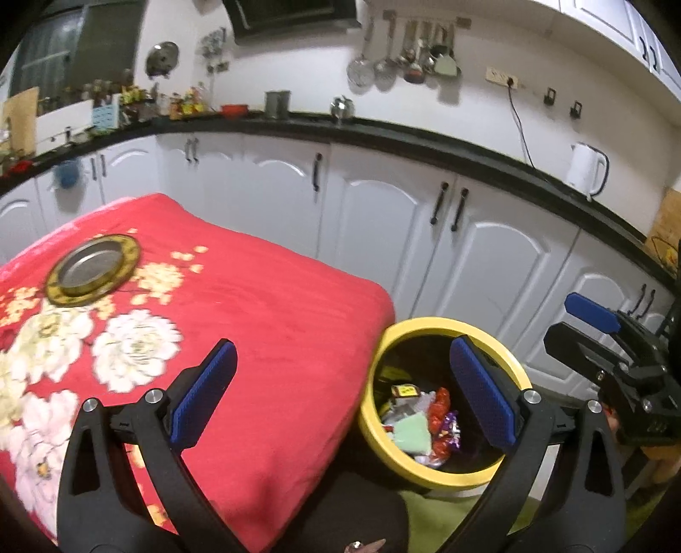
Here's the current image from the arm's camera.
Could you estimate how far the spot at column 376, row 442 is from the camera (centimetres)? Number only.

23

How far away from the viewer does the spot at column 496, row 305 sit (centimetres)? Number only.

72

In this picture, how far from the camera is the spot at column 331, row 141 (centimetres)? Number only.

74

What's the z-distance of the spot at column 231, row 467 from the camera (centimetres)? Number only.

15

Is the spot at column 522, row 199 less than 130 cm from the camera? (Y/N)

Y

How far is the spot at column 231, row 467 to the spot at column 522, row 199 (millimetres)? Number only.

772

